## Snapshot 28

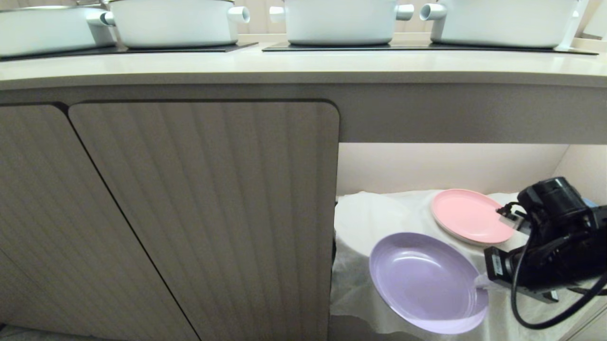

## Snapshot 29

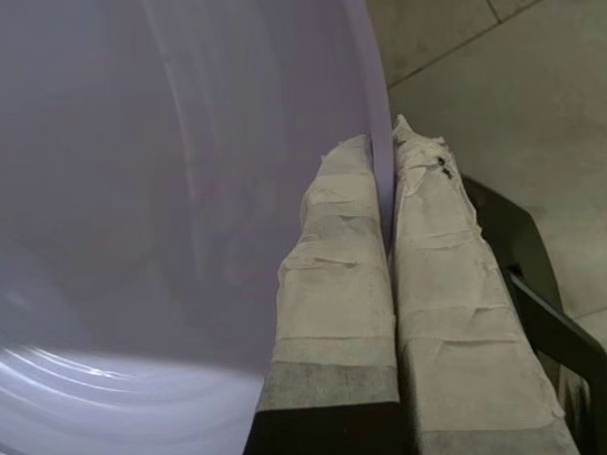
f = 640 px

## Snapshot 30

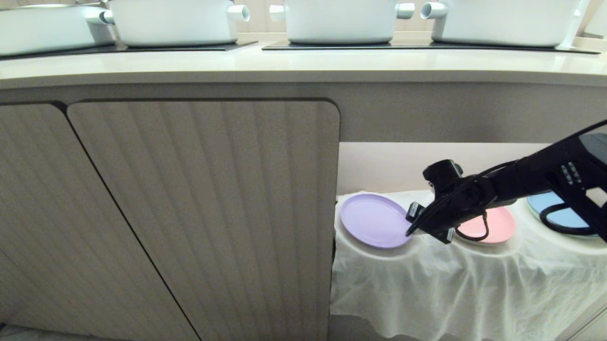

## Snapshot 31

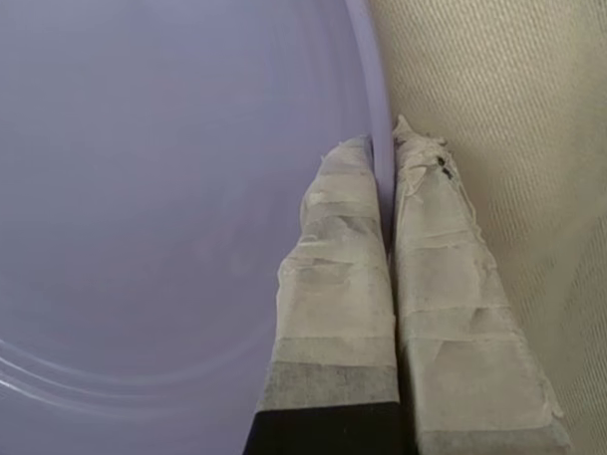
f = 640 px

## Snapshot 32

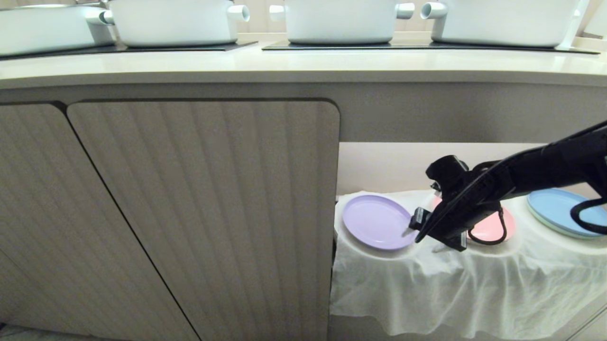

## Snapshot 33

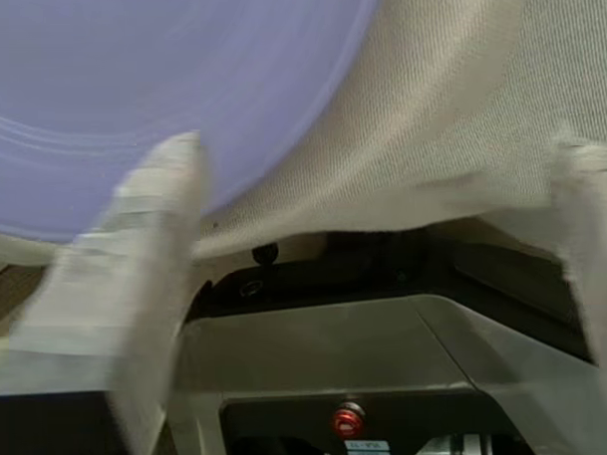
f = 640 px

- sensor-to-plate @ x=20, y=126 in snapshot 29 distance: 7.2 in
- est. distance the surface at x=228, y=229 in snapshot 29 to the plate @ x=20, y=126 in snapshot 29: 2.7 in
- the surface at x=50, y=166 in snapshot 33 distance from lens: 7.0 in
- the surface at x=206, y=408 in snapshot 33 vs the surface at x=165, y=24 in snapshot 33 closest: the surface at x=165, y=24 in snapshot 33
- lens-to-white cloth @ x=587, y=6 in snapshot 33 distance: 5.4 in
